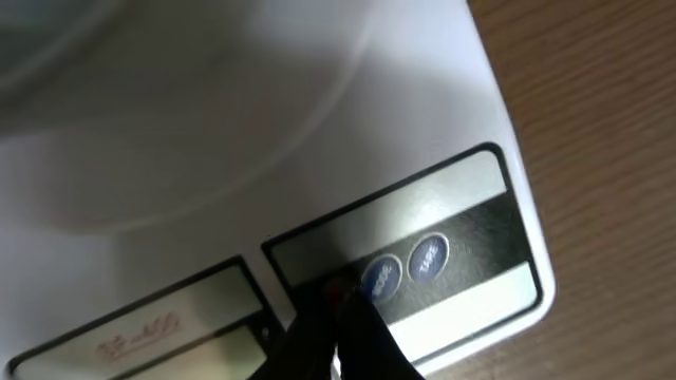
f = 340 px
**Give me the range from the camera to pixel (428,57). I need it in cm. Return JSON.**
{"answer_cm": 8.5}

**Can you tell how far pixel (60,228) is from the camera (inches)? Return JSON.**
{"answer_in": 3.3}

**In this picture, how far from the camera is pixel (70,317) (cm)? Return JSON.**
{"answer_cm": 8.7}

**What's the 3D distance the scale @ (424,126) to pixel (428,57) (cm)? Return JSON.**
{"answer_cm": 1.7}

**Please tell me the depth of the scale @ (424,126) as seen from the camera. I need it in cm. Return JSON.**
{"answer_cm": 8.7}

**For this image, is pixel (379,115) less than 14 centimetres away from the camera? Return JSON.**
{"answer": true}

